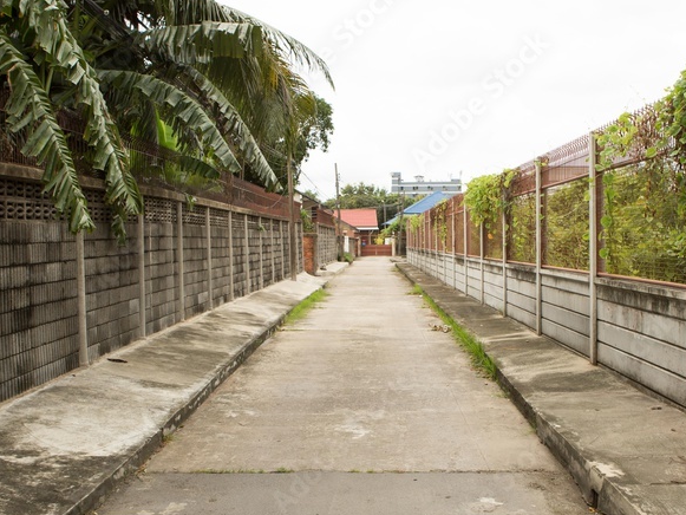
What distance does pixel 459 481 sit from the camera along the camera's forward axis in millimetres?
5236

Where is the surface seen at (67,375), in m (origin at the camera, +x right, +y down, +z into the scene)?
(-2.81, 1.21, 7.90)

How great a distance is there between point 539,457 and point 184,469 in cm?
275

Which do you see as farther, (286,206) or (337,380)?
(286,206)

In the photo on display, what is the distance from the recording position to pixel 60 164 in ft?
20.6

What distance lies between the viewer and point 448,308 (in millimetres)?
16957

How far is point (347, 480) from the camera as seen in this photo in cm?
530

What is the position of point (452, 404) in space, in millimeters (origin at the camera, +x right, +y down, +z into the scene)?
(1162, 1555, 7824)

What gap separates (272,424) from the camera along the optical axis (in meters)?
7.07

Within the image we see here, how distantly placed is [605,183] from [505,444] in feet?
11.1

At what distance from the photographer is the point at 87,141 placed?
23.0 feet

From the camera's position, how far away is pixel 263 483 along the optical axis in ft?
17.3

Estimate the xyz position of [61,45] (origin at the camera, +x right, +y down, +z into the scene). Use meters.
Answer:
(-2.21, -1.67, 6.21)

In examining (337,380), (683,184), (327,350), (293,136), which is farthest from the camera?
(293,136)

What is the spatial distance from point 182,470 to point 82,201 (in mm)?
2347

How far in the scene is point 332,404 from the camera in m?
7.86

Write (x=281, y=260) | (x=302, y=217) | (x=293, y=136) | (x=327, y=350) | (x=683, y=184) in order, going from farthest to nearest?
(x=302, y=217)
(x=281, y=260)
(x=293, y=136)
(x=327, y=350)
(x=683, y=184)

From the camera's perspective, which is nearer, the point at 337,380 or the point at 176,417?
the point at 176,417

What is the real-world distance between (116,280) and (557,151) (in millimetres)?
6021

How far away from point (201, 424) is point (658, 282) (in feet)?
14.6

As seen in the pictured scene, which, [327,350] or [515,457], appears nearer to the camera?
[515,457]

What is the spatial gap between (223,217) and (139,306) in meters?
5.91

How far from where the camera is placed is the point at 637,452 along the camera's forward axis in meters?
5.15
